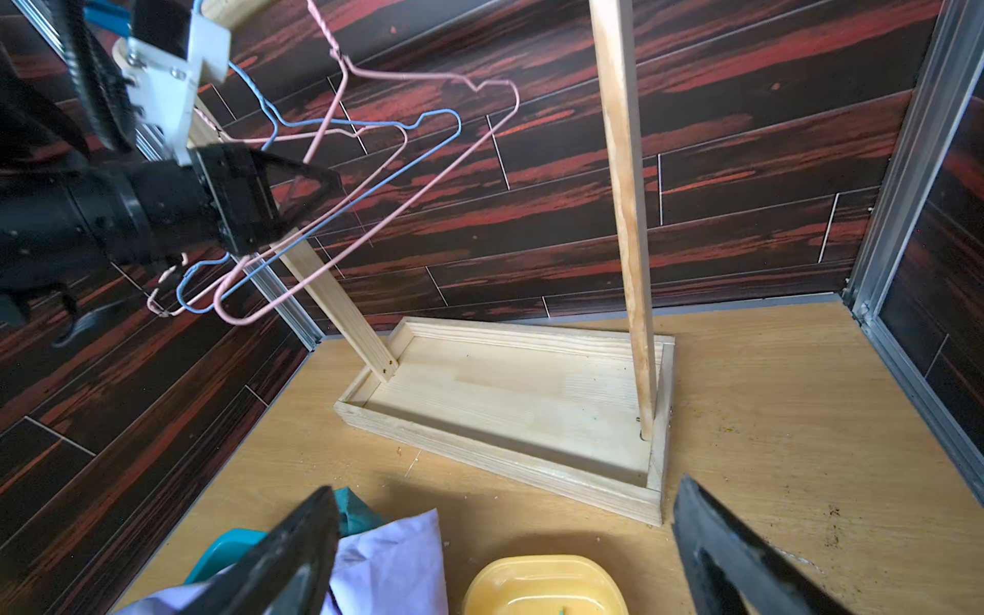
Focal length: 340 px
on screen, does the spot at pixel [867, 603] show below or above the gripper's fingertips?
The spot at pixel [867, 603] appears below the gripper's fingertips in the camera image.
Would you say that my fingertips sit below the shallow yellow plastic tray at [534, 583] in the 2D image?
No.
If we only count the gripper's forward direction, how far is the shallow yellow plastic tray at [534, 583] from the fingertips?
It's 5.7 inches.
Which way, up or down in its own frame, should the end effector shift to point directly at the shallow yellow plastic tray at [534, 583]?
Shift down.
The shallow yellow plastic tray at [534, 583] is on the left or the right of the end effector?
Easy: right.
